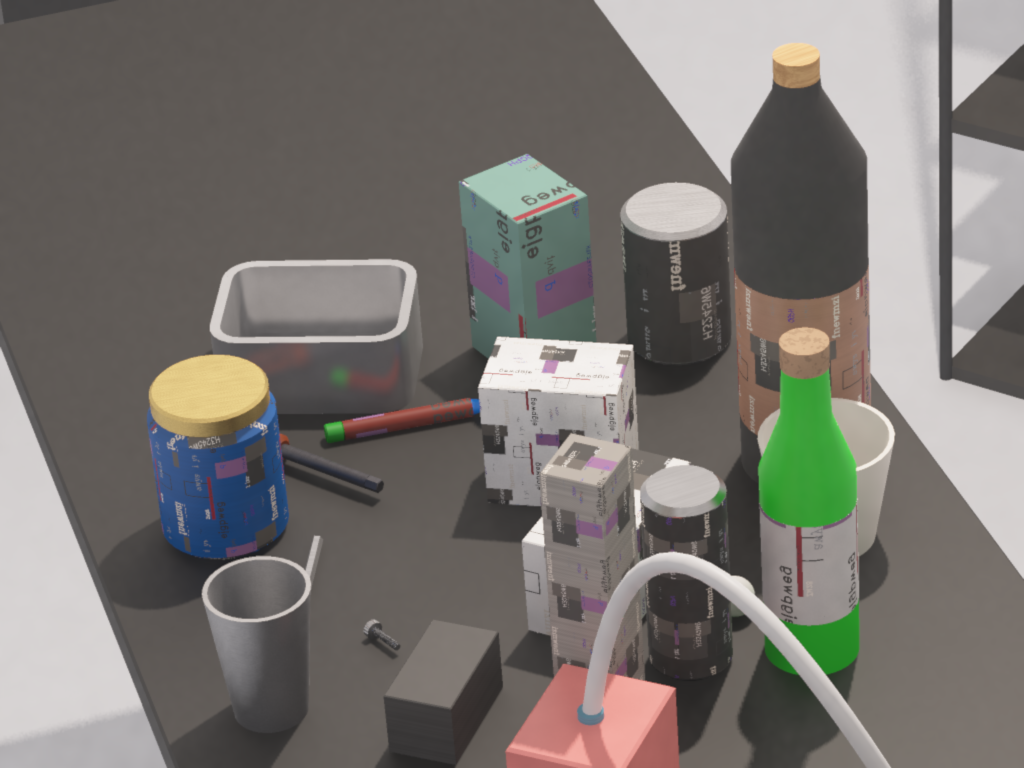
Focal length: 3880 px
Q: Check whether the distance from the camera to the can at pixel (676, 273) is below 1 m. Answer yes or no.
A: no
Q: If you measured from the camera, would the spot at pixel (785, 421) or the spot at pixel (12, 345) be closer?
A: Going with the spot at pixel (785, 421).
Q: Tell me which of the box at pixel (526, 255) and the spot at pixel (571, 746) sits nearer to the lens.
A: Should be the spot at pixel (571, 746).
